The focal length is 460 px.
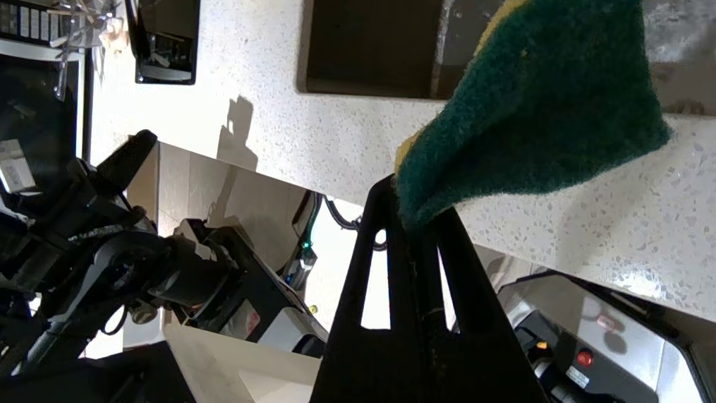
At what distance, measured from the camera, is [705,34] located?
0.387 metres

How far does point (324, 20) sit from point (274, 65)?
0.082 metres

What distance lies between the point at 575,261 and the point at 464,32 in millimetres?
389

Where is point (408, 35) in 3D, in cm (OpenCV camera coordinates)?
(6.5, -21.1, 58.1)

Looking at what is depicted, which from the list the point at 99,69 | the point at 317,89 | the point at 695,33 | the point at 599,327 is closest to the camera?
the point at 695,33

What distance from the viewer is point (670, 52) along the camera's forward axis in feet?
1.335

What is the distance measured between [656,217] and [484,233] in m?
0.110

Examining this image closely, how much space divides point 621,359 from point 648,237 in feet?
2.243

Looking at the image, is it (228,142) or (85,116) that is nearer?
(228,142)

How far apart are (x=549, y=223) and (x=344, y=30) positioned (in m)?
0.349

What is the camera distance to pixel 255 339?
22.12 inches

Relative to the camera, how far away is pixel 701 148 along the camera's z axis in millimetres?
225

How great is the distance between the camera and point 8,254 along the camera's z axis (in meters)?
0.447

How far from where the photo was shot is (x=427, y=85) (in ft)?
2.021

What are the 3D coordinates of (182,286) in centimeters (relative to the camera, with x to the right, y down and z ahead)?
(-22.6, 11.0, 58.7)

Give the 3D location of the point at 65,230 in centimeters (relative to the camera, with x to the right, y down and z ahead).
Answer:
(-30.1, 3.0, 46.8)

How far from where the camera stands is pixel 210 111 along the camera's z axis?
687mm

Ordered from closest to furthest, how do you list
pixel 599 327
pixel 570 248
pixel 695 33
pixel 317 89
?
pixel 570 248 → pixel 695 33 → pixel 317 89 → pixel 599 327

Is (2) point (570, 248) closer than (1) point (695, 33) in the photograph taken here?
Yes

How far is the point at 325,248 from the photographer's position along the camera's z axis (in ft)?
6.076

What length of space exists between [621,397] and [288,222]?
1.495m

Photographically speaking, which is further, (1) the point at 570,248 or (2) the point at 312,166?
(2) the point at 312,166

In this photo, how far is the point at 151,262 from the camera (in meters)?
0.557
